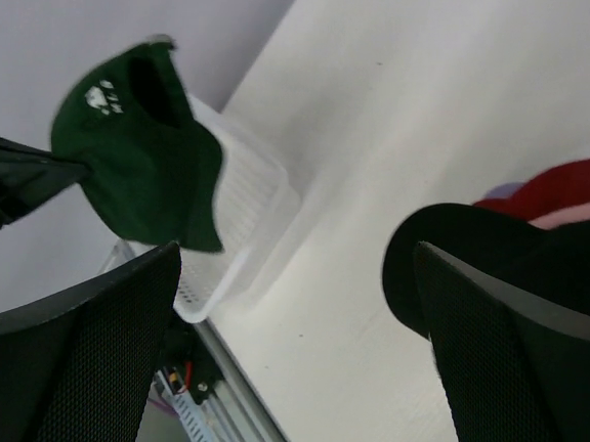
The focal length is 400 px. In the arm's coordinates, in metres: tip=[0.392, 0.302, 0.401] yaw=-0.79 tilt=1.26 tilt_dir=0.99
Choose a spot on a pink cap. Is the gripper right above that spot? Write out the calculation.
Pink cap: at (584, 215)
Where the gripper would land: (480, 297)
Offset right in the picture ≈ 0.100 m
Offset up in the picture ≈ 0.029 m
Picture right, in the arm's axes = (cos(yaw), sin(yaw)) = (cos(-0.79), sin(-0.79)) = (0.704, -0.710)
Picture up, in the arm's axes = (-sin(yaw), cos(yaw)) = (0.710, 0.704)
Move = offset right × picture right + offset up × picture up = 0.100 × (0.704, -0.710) + 0.029 × (0.710, 0.704) = (0.091, -0.051) m
Goal = tip + move = (0.392, 0.302) + (0.091, -0.051) = (0.483, 0.251) m
Distance to move = √(0.091² + (-0.051)²) = 0.104 m
Lined up (within 0.02 m)? 0.104 ≥ 0.02, so no
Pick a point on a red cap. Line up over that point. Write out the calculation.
Red cap: at (562, 185)
Where the gripper would land: (480, 297)
Offset right in the picture ≈ 0.094 m
Offset up in the picture ≈ 0.056 m
Picture right, in the arm's axes = (cos(yaw), sin(yaw)) = (cos(-0.79), sin(-0.79)) = (0.704, -0.710)
Picture up, in the arm's axes = (-sin(yaw), cos(yaw)) = (0.710, 0.704)
Move = offset right × picture right + offset up × picture up = 0.094 × (0.704, -0.710) + 0.056 × (0.710, 0.704) = (0.106, -0.027) m
Goal = tip + move = (0.392, 0.302) + (0.106, -0.027) = (0.498, 0.275) m
Distance to move = √(0.106² + (-0.027)²) = 0.109 m
Lined up already (within 0.02 m)? 0.109 ≥ 0.02, so no
